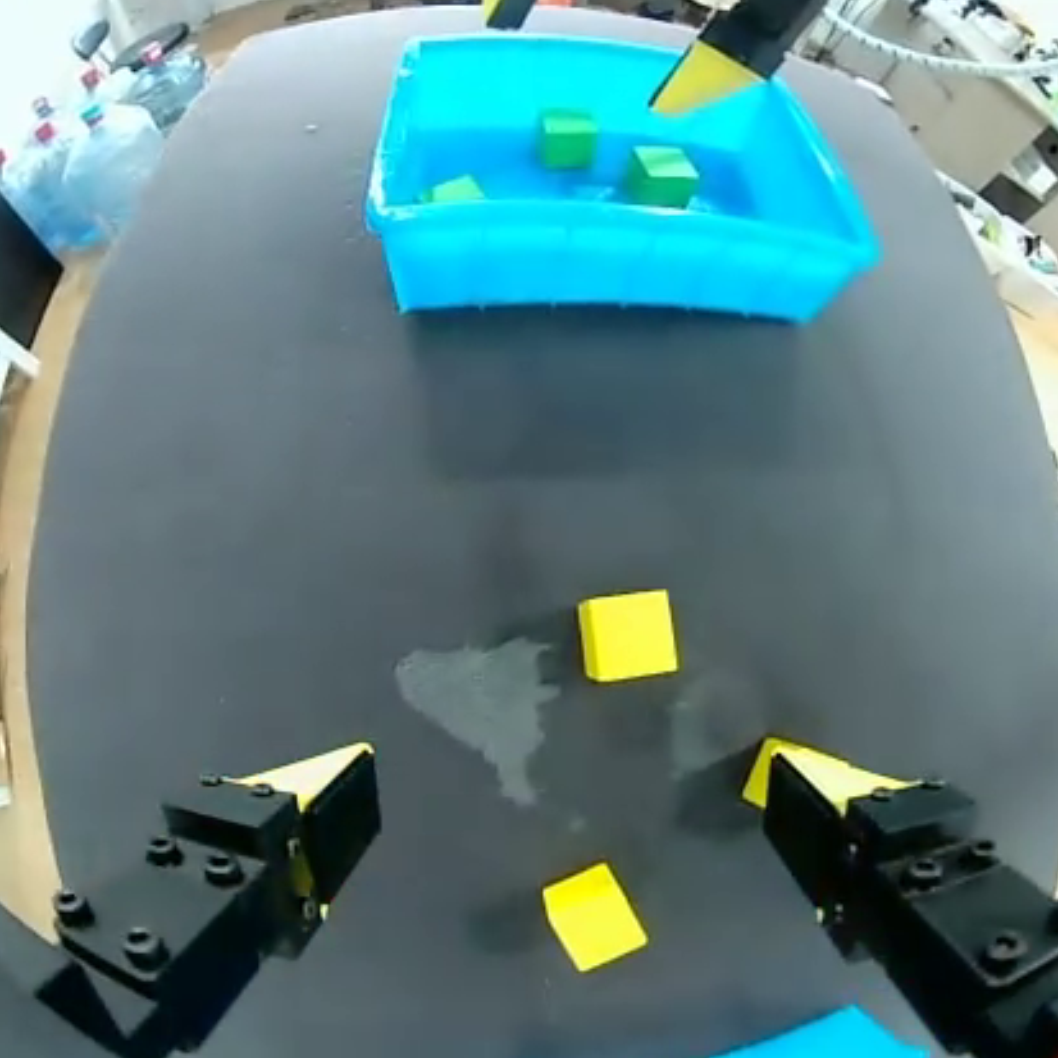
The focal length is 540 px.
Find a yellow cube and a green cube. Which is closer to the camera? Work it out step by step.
Yellow cube: pixel (628, 639), depth ≈ 19.3 cm
Green cube: pixel (662, 178), depth ≈ 22.8 cm
Comparison: 19.3 < 22.8
Closer: yellow cube
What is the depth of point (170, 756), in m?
0.182
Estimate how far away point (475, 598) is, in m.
0.217
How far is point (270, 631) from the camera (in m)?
0.201
